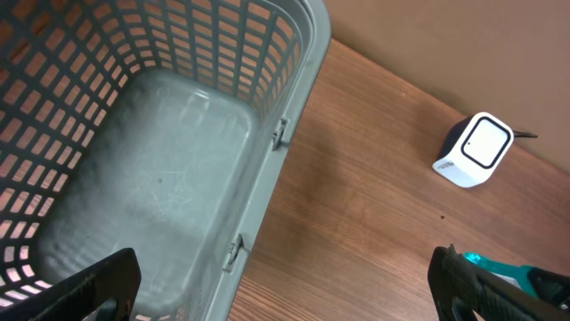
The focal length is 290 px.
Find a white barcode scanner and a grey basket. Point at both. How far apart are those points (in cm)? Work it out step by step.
White barcode scanner: at (479, 138), depth ≈ 53.3 cm
Grey basket: at (155, 87), depth ≈ 51.5 cm
Difference across the image ≈ 60.1 cm
Depth difference = 53.3 - 51.5 = 1.8 cm
Total distance = sqrt(difference across the image^2 + depth difference^2) = sqrt(60.1^2 + 1.8^2) = 60.1 cm
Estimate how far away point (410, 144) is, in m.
0.592
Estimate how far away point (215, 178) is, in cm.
49.4
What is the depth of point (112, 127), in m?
0.483
